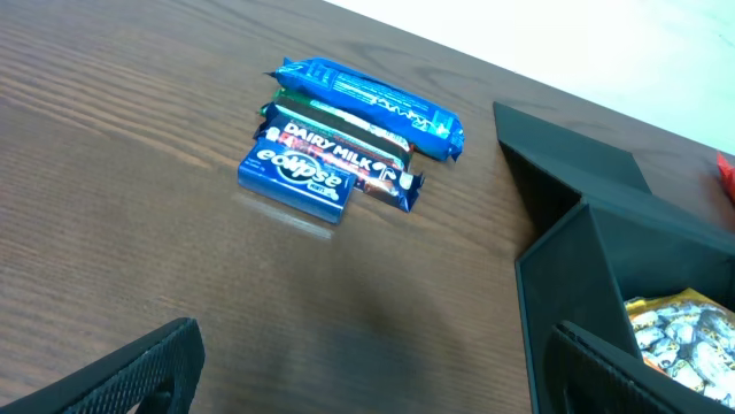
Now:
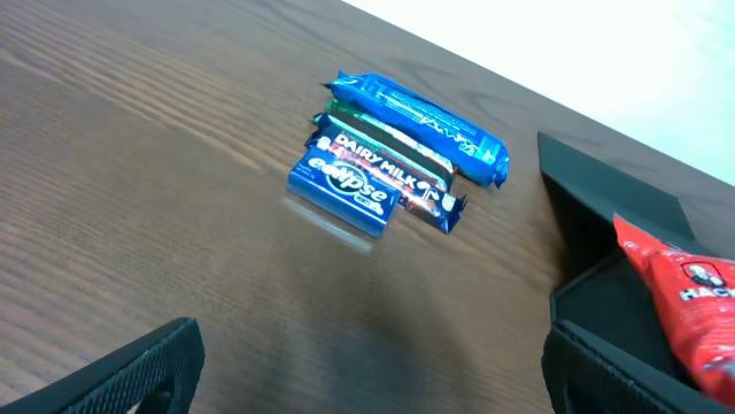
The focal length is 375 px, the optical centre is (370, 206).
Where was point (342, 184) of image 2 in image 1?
[294, 174]
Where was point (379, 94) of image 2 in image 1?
[326, 79]
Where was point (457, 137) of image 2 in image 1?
[409, 114]
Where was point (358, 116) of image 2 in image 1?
[307, 103]
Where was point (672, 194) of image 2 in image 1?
[626, 151]
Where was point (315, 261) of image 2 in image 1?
[273, 254]
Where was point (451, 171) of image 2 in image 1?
[408, 149]
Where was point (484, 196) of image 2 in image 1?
[442, 170]
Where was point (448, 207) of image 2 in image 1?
[406, 185]
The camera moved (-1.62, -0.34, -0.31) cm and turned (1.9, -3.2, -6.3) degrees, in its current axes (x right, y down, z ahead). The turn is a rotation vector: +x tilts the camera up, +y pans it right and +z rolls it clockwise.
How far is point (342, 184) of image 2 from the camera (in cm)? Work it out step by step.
Same point in image 1: (294, 174)
Lens distortion: small
Without the rotation = (294, 174) rotated by (-1.9, 3.2, 6.3) degrees = (319, 180)
Shift in x = 319 - 342 = -23 px
Pixels from centre = 319 - 370 = -51 px
Depth = (focal length * move right - pixels from centre * move ahead) / shift = (375 * (-1.62) - (-51) * (-0.31)) / (-23) = (-607.5 - 15.81) / (-23) = -623.31 / (-23) = 27.1 cm
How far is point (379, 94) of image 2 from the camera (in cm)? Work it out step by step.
Same point in image 1: (326, 79)
Lens distortion: small
Without the rotation = (326, 79) rotated by (-1.9, 3.2, 6.3) degrees = (361, 90)
Shift in x = 361 - 379 = -18 px
Pixels from centre = 361 - 370 = -9 px
Depth = (focal length * move right - pixels from centre * move ahead) / shift = (375 * (-1.62) - (-9) * (-0.31)) / (-18) = (-607.5 - 2.79) / (-18) = -610.29 / (-18) = 33.9 cm
